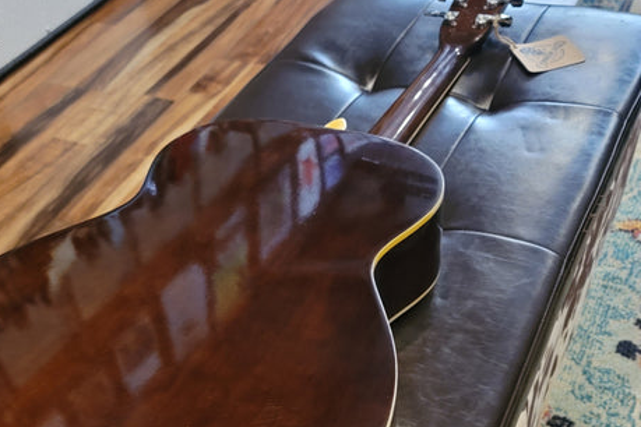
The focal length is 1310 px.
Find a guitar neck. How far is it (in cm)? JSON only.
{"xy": [422, 95], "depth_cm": 152.2}
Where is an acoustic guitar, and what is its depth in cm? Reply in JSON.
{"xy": [194, 363], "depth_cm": 116.9}
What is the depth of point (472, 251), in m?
1.365
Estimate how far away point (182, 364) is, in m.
1.168
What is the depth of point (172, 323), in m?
1.205
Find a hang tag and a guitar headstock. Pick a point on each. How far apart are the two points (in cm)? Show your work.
Hang tag: at (546, 53), depth ~ 160.4 cm
Guitar headstock: at (478, 3), depth ~ 165.5 cm
Gap in the image plane ~ 10.4 cm
Depth gap = 165.5 - 160.4 = 5.1 cm
Total distance = sqrt(gap in the image plane**2 + depth gap**2) = sqrt(10.4**2 + 5.1**2) = 11.6 cm
